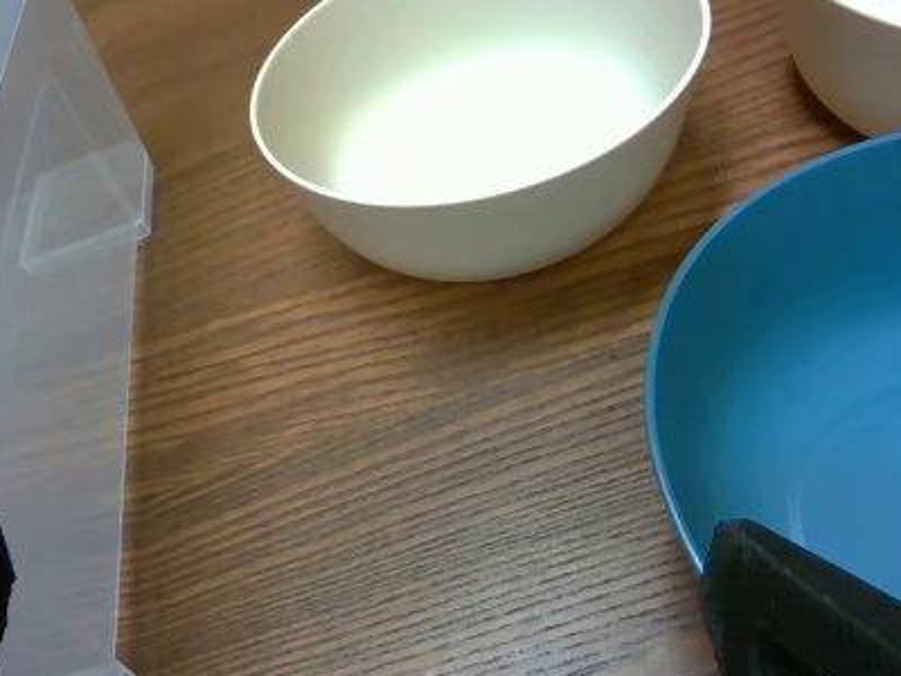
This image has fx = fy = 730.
Please report the left/right offset of the blue bowl near 859,363 from the gripper. (Unit: centimetres) Round it. Number only. Use signs: + is right. 15
How much more forward travel do the fingers need to be level with the blue bowl near 859,363? (Unit: centimetres) Round it. Number only. 11
